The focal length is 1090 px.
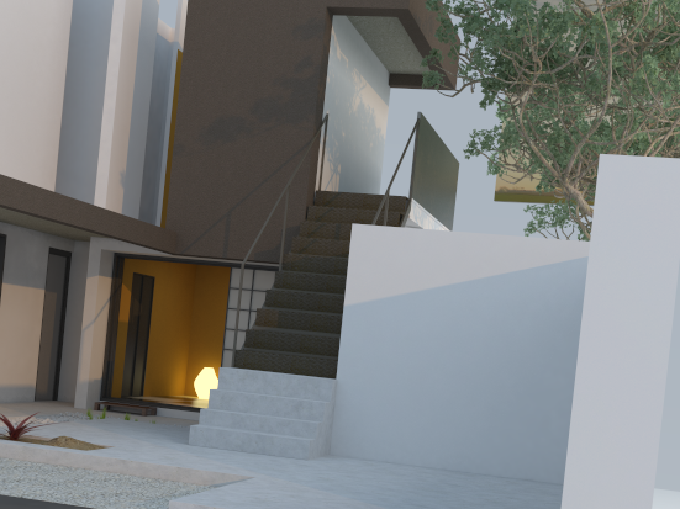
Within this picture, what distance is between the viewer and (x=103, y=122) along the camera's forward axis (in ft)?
46.3

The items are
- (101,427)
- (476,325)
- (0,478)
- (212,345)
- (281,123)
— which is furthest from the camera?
(212,345)

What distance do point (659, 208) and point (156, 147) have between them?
1225 cm

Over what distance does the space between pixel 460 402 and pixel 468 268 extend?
4.15ft

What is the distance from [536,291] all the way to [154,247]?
4819 millimetres

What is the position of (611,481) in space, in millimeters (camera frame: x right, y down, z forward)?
(1496, 1245, 5877)

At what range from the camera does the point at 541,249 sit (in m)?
10.1

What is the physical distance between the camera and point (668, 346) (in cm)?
589

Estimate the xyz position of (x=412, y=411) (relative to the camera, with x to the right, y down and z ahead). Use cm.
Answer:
(69, 149, 1024)

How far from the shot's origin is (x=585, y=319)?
601 cm

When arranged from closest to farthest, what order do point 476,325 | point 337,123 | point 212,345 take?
1. point 476,325
2. point 337,123
3. point 212,345

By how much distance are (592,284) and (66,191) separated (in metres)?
10.4

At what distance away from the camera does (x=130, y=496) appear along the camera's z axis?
23.8 ft

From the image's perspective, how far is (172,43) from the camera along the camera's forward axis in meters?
17.5

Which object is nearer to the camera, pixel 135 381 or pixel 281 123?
pixel 281 123

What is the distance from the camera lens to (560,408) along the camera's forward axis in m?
9.91

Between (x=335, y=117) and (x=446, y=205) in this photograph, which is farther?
(x=446, y=205)

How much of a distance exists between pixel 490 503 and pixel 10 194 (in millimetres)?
5054

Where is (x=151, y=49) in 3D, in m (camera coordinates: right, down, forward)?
(-2.51, -2.70, 15.01)

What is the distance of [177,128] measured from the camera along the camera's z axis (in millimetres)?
13516

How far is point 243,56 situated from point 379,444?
5.41 metres

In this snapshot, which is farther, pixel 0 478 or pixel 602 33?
pixel 602 33

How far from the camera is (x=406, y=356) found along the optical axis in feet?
33.9
